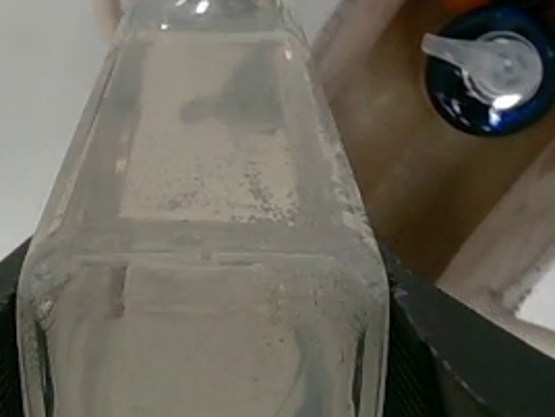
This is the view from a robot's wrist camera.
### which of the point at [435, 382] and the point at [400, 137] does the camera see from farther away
The point at [400, 137]

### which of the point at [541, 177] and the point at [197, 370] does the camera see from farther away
The point at [541, 177]

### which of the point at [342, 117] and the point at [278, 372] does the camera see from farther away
The point at [342, 117]

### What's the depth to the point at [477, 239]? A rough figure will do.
17 in

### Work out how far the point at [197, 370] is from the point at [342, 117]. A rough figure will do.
15 in

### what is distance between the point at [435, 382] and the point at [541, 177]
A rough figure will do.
14 in

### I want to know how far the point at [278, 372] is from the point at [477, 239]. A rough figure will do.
14 in

